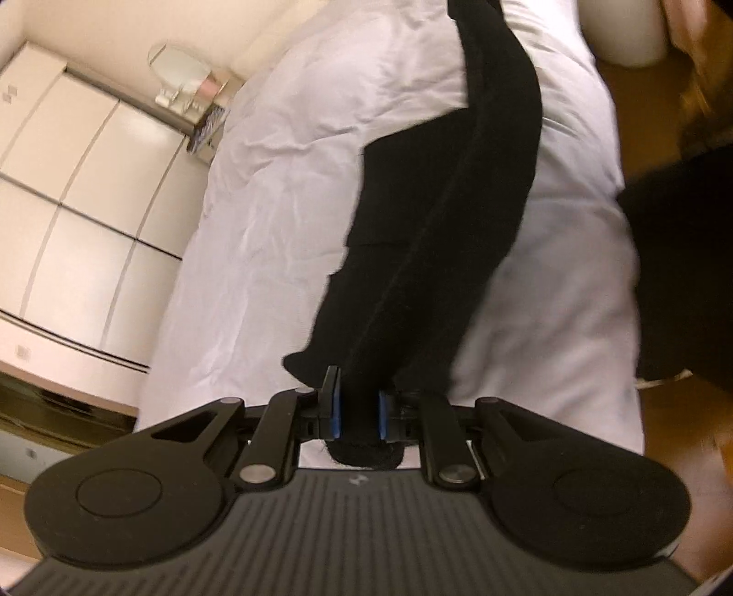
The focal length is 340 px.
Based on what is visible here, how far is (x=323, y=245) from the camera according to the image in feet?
1.97

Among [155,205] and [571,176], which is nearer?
[571,176]

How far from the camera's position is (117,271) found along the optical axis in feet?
5.80

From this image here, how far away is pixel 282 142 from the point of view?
0.83 metres

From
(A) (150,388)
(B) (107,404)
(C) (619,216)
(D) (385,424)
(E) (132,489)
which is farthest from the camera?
(B) (107,404)

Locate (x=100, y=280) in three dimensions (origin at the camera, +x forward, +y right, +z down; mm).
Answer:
(1691, -1627, -89)

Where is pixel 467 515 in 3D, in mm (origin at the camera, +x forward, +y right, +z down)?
(48, 19, 38)

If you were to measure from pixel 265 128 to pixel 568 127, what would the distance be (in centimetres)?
82.9

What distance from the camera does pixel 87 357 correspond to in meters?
1.57

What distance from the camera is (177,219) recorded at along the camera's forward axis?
2.04 metres

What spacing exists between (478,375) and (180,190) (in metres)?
2.34

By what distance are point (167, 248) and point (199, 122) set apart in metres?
0.86

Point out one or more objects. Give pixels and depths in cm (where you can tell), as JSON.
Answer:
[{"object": "black garment", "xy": [439, 220]}, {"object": "white bed", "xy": [274, 193], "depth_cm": 81.4}]

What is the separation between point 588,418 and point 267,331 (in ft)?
1.78

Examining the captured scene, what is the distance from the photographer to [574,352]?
0.782 ft

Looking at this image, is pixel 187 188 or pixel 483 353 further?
pixel 187 188

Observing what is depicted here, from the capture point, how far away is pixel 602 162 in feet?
0.95

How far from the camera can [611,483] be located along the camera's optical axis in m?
0.05
